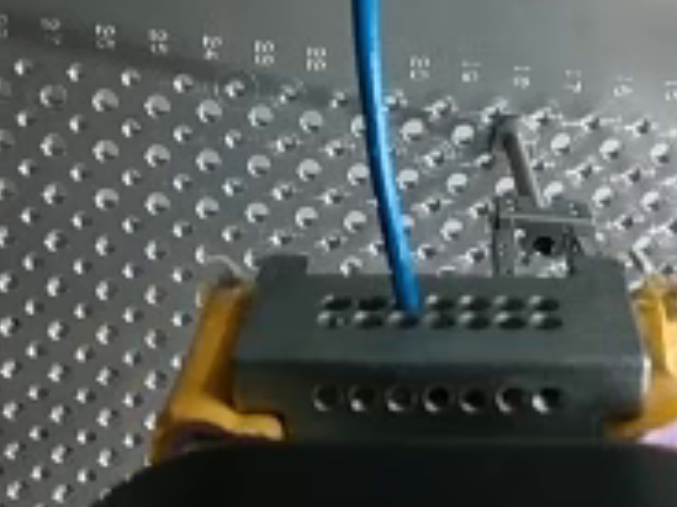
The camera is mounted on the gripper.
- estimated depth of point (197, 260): 46.4 cm
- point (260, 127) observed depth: 43.9 cm
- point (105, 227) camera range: 46.0 cm
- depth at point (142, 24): 42.8 cm
